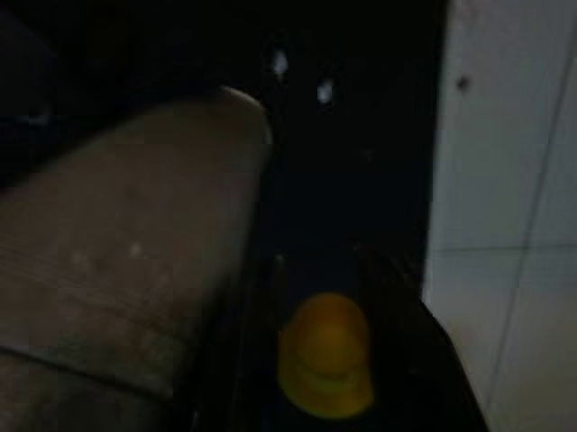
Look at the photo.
Q: What is the true 3D distance from the small yellow scrap at x=326, y=355 to the point at x=310, y=304?
A: roughly 1.4 cm
Q: Quick one: depth of the small yellow scrap at x=326, y=355?
A: roughly 7.9 cm
Q: Estimate the distance that separates the point at x=240, y=368 and the point at x=279, y=352.
A: roughly 2.3 cm
Q: Find the real distance, not the image one, between the point at x=370, y=391 and the point at x=320, y=333.
A: roughly 1.7 cm
Q: How far into the scene is the point at x=347, y=402, counting from the camera?
A: roughly 8.1 cm
Q: nearer the camera? the point at x=240, y=368 or the point at x=310, y=304
A: the point at x=240, y=368
